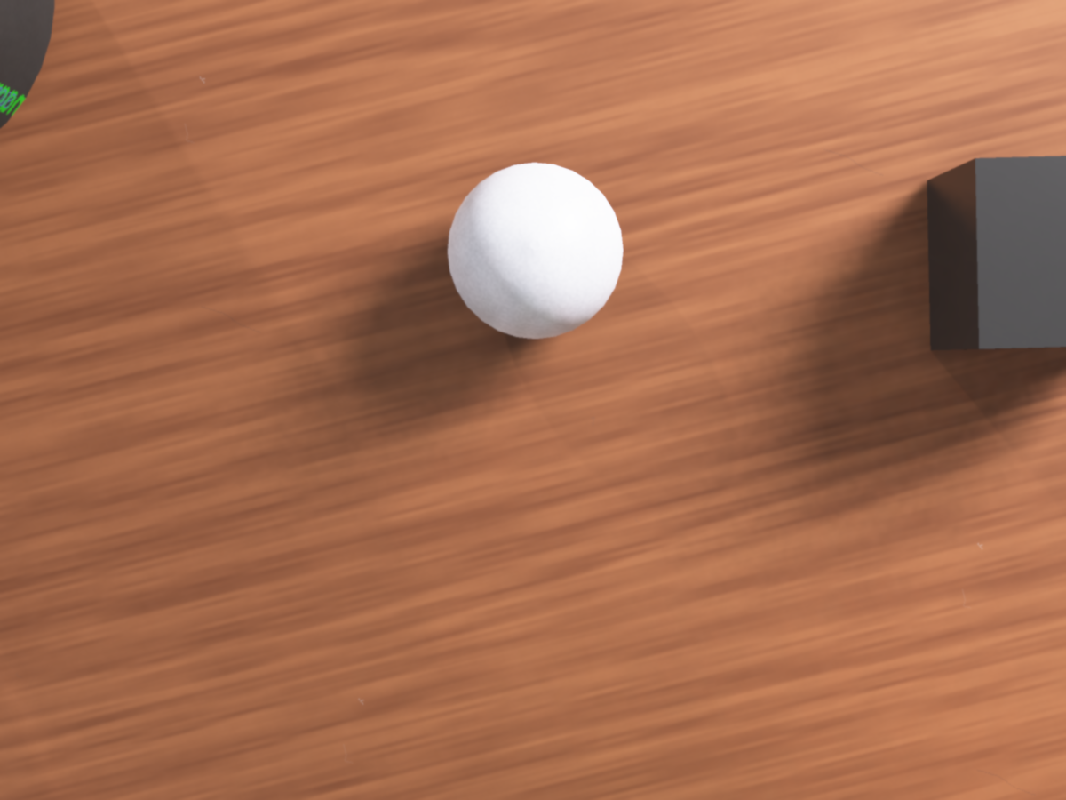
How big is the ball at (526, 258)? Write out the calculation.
Physical size ≈ 3.8 cm
Edges: (473, 312), (596, 189)
Apparent size = √((596 − 473)² + (312 − 189)²) = 174 px
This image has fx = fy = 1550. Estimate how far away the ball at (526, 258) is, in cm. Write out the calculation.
Distance from the camera = focal length × physical size / apparent size = 1550 × 3.8 / 174 = 33.9 cm
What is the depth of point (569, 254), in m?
0.336
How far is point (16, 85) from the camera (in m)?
0.358
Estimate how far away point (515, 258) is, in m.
0.335
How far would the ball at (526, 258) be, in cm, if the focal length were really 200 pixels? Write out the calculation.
Distance from the camera = focal length × physical size / apparent size = 200 × 3.8 / 174 = 4.4 cm
